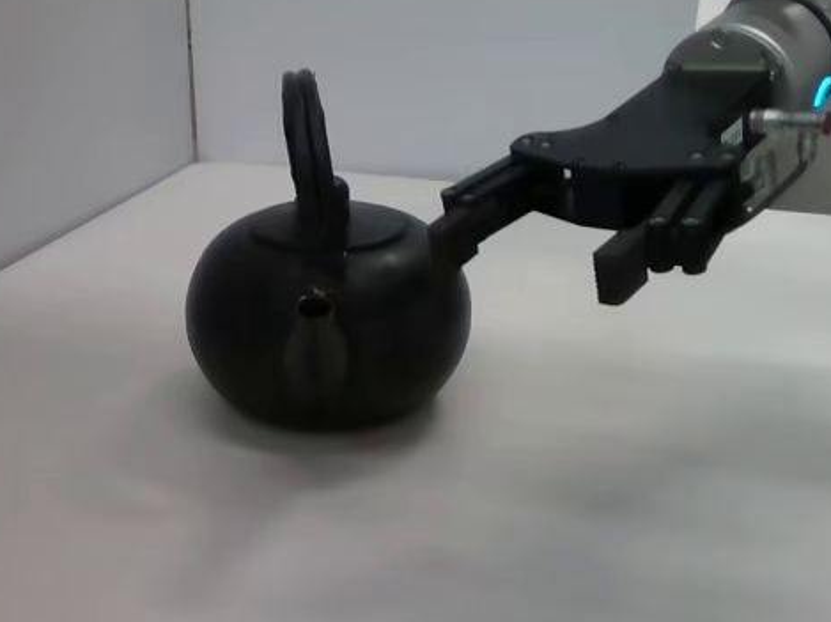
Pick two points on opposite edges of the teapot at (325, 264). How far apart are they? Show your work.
Real size ≈ 11.9 cm
Edge pixels: (236, 223), (469, 331)
Size in pixels = √((469 − 236)² + (331 − 223)²) = 257 px
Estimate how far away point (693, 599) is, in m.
0.38
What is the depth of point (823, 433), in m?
0.49
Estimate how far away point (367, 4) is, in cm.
84.2
